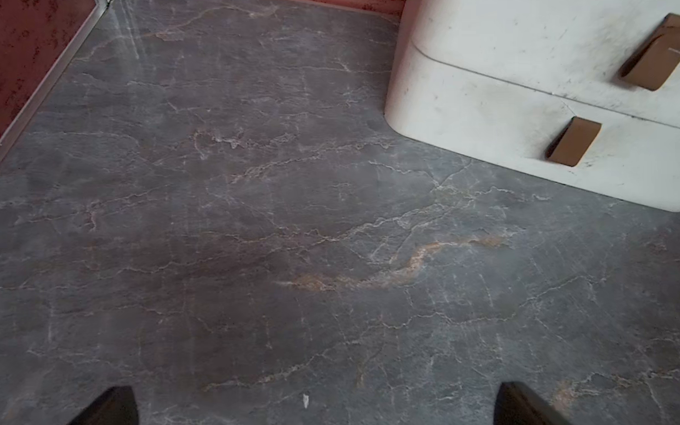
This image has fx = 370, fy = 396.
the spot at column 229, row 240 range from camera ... 252 mm
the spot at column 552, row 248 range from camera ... 294 mm
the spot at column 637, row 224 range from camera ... 320 mm
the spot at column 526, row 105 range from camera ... 273 mm
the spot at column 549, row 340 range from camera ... 258 mm
